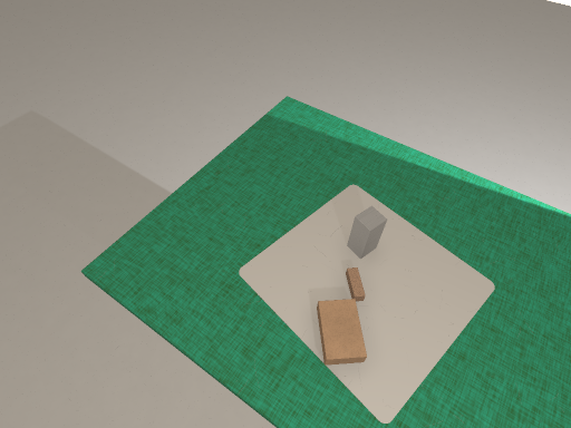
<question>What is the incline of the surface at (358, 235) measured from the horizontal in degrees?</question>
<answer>90°</answer>
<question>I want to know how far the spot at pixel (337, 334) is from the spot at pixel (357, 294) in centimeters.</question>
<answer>10 cm</answer>
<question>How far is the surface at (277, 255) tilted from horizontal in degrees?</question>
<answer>0°</answer>
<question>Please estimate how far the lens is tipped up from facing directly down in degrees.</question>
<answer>38°</answer>
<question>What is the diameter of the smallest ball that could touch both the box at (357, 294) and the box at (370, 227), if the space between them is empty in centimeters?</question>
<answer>4 cm</answer>
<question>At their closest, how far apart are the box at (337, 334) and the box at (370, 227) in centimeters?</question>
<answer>12 cm</answer>
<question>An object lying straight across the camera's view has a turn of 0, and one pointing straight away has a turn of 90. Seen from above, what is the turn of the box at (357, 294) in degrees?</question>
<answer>83°</answer>
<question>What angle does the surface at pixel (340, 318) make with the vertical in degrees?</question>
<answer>90°</answer>
